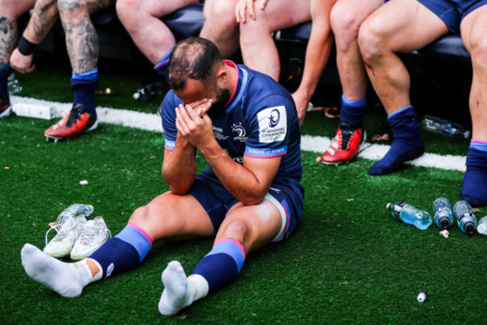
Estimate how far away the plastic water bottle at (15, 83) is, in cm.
492.2
